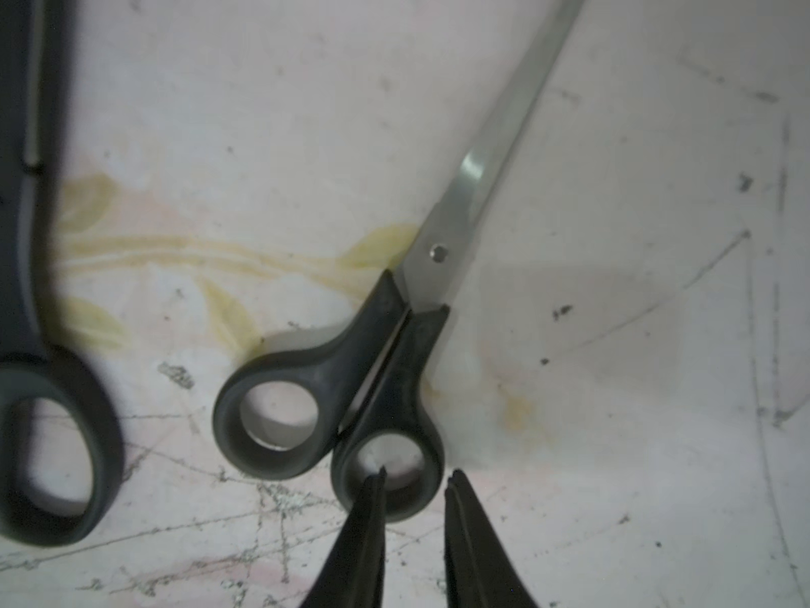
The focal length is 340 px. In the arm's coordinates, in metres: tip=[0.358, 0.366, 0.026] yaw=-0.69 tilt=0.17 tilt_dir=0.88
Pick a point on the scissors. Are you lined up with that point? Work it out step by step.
Scissors: at (397, 324)
Spot straight below the gripper: (413, 478)
Error right in the image: about -0.004 m
Error up in the image: about 0.046 m
Image right, in the arm's axes = (cos(yaw), sin(yaw)) = (cos(-0.69), sin(-0.69)) = (0.771, -0.637)
Image up, in the arm's axes = (-sin(yaw), cos(yaw)) = (0.637, 0.771)
Move = error right * image right + error up * image up = -0.004 * (0.771, -0.637) + 0.046 * (0.637, 0.771) = (0.026, 0.038) m
Target = tip + move = (0.358, 0.366) + (0.026, 0.038) = (0.384, 0.404) m
Length of the move = sqrt(0.026^2 + 0.038^2) = 0.046 m
Lined up (within 0.02 m)? 0.046 >= 0.02, so no
